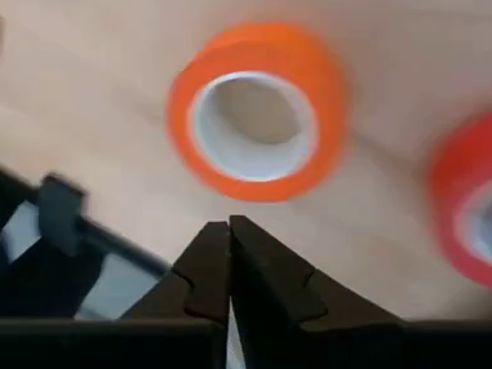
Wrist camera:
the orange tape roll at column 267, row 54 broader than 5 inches No
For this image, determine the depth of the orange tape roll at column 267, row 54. Estimated at 12.8 centimetres.
